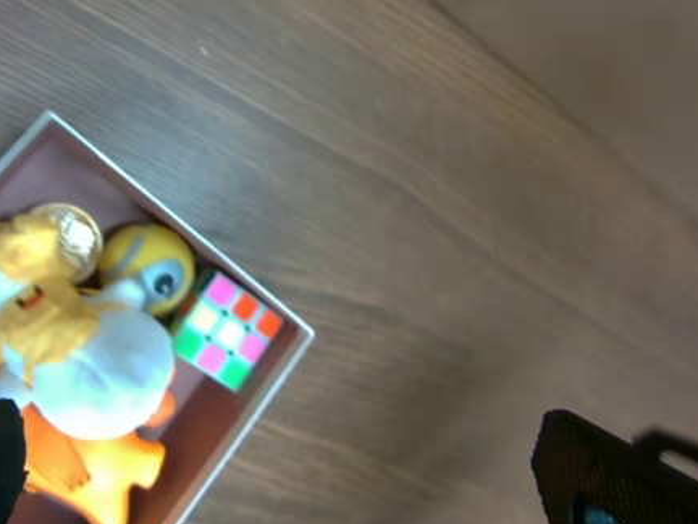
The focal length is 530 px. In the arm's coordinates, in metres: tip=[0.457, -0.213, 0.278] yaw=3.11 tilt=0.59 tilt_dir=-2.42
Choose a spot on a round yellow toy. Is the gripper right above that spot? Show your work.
Round yellow toy: pixel (146, 256)
Going straight down, the gripper lands at: (105, 274)
Gap right in the image ≈ 0.022 m
Gap up in the image ≈ 0.011 m
Image right, in the arm's axes = (cos(yaw), sin(yaw)) = (cos(3.11), sin(3.11)) = (-1.000, 0.032)
Image up, in the arm's axes = (-sin(yaw), cos(yaw)) = (-0.032, -1.000)
Move = gap right · image right + gap up · image up = 0.022 · (-1.000, 0.032) + 0.011 · (-0.032, -1.000) = (-0.022, -0.010) m
Goal = tip + move = (0.457, -0.213) + (-0.022, -0.010) = (0.435, -0.223) m
Distance to move = √((-0.022)² + (-0.010)²) = 0.024 m
Lined up (within 0.02 m)? 0.024 ≥ 0.02, so no
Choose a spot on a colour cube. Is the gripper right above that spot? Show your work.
Colour cube: pixel (225, 327)
Going straight down, the gripper lands at: (105, 274)
Gap right in the image ≈ 0.069 m
Gap up in the image ≈ -0.035 m
Image right, in the arm's axes = (cos(yaw), sin(yaw)) = (cos(3.11), sin(3.11)) = (-1.000, 0.032)
Image up, in the arm's axes = (-sin(yaw), cos(yaw)) = (-0.032, -1.000)
Move = gap right · image right + gap up · image up = 0.069 · (-1.000, 0.032) + (-0.035) · (-0.032, -1.000) = (-0.068, 0.037) m
Goal = tip + move = (0.457, -0.213) + (-0.068, 0.037) = (0.389, -0.176) m
Distance to move = √((-0.068)² + 0.037²) = 0.077 m
Lined up (within 0.02 m)? 0.077 ≥ 0.02, so no
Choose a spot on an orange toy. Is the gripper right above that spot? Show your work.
Orange toy: pixel (84, 471)
Going straight down, the gripper lands at: (105, 274)
Gap right in the image ≈ -0.016 m
Gap up in the image ≈ -0.107 m
Image right, in the arm's axes = (cos(yaw), sin(yaw)) = (cos(3.11), sin(3.11)) = (-1.000, 0.032)
Image up, in the arm's axes = (-sin(yaw), cos(yaw)) = (-0.032, -1.000)
Move = gap right · image right + gap up · image up = -0.016 · (-1.000, 0.032) + (-0.107) · (-0.032, -1.000) = (0.019, 0.106) m
Goal = tip + move = (0.457, -0.213) + (0.019, 0.106) = (0.476, -0.107) m
Distance to move = √(0.019² + 0.106²) = 0.108 m
Lined up (within 0.02 m)? 0.108 ≥ 0.02, so no
